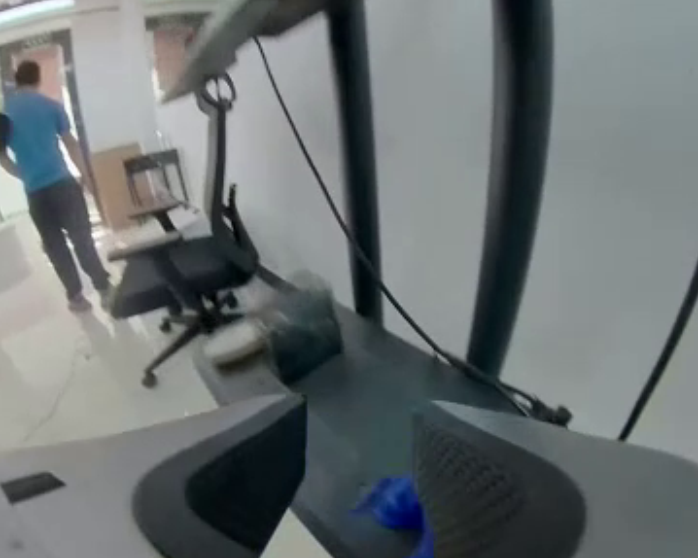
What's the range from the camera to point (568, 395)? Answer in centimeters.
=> 60.4 cm.
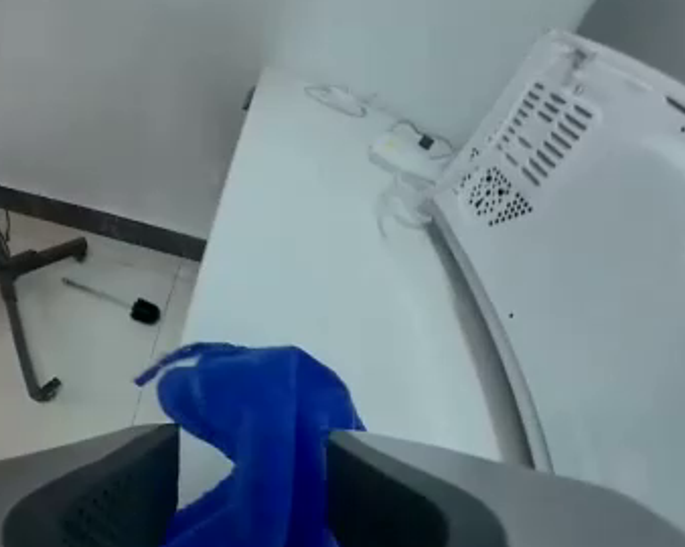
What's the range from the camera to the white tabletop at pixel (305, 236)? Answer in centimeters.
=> 23.4 cm.
